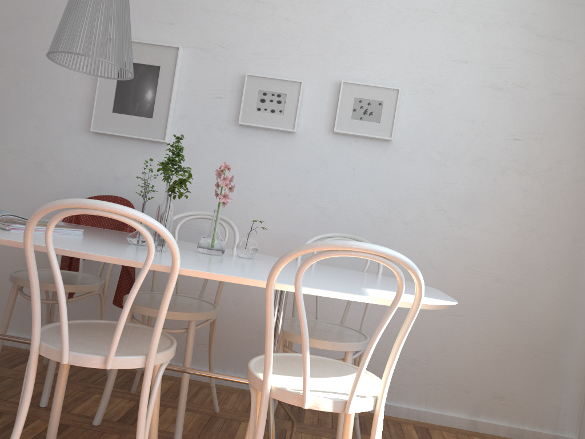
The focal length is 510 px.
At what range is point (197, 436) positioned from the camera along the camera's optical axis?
82.6 inches

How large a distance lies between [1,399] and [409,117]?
7.67ft

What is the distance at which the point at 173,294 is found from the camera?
2.37 meters

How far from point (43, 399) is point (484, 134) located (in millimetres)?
2453

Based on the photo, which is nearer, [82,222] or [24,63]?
[82,222]

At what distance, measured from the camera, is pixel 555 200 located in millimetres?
2632

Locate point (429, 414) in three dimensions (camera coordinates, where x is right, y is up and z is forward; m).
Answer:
(0.72, -0.98, 2.67)

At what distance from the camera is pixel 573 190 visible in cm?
263

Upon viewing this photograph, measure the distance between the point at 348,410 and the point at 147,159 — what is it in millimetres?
1983

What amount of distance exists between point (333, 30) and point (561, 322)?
195 centimetres

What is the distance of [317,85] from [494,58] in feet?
3.06

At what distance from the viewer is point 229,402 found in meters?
2.53

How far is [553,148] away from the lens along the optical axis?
8.63 feet

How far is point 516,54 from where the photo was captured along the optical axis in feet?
8.68

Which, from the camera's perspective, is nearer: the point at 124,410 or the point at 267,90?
the point at 124,410

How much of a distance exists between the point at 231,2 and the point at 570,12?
1.78m

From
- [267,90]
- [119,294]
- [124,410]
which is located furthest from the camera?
[267,90]

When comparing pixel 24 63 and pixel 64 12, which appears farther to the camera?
pixel 24 63

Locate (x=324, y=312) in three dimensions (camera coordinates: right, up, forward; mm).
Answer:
(174, -452, 2727)

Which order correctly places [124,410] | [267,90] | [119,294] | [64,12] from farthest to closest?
[267,90]
[119,294]
[124,410]
[64,12]

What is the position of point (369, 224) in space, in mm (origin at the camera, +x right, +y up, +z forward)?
(414, 21, 2706)

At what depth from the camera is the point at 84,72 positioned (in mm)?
1922

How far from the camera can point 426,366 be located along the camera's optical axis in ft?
8.81
